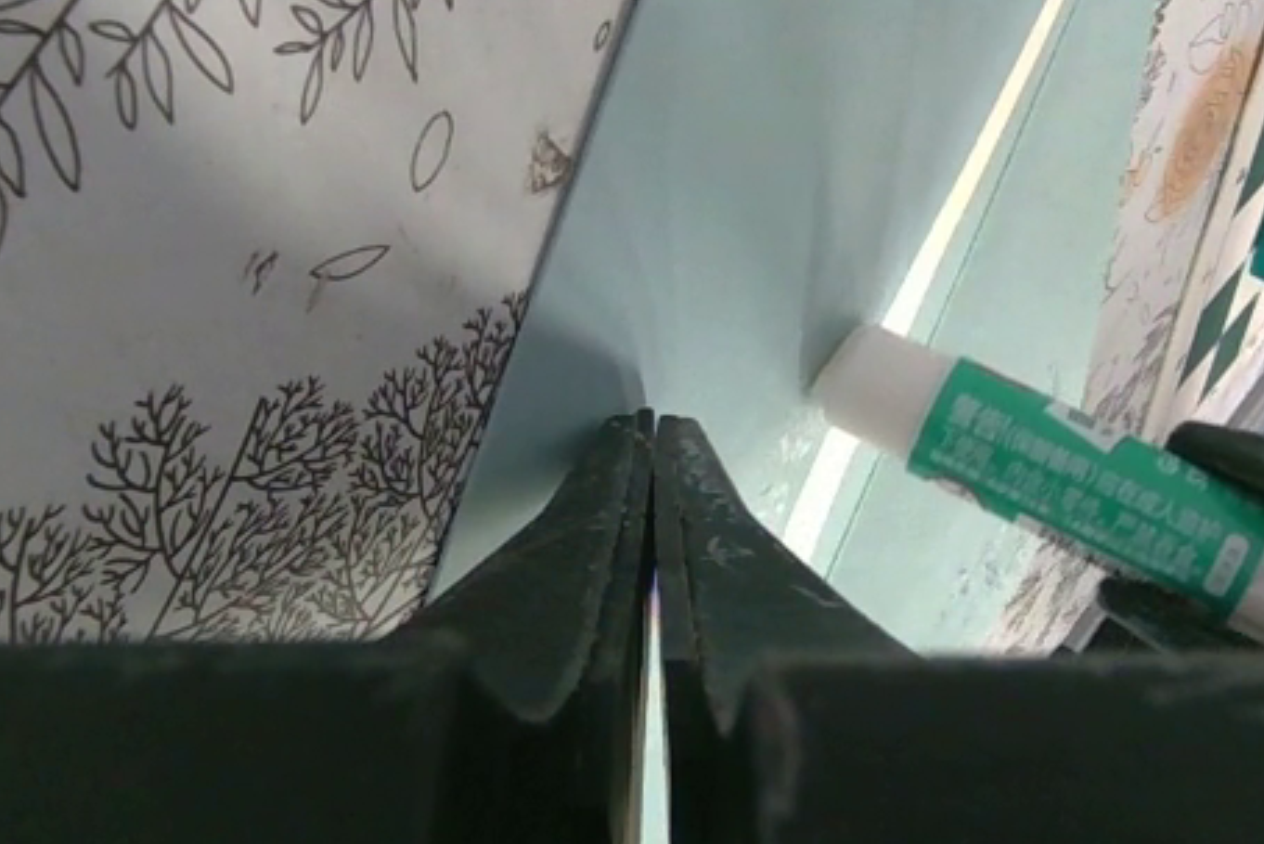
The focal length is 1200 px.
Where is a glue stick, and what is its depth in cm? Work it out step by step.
Position in the image: (1003, 444)
Edge pixels: (1065, 538), (1114, 432)
Span in the image = √((1114 − 1065)² + (538 − 432)²) = 117 px
Actual span ≈ 1.6 cm
Distance = focal length × actual span ÷ span in the image = 1200 × 1.6 ÷ 117 = 16.4 cm
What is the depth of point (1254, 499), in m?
0.162
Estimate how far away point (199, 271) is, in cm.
9.5
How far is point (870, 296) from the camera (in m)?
0.190
